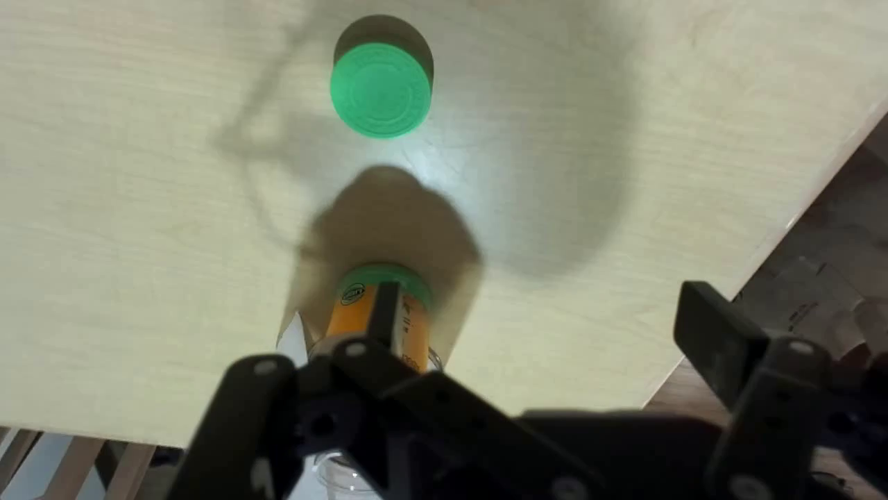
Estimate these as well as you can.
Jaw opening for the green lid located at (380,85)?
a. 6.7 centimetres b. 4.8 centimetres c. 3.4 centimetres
a. 6.7 centimetres
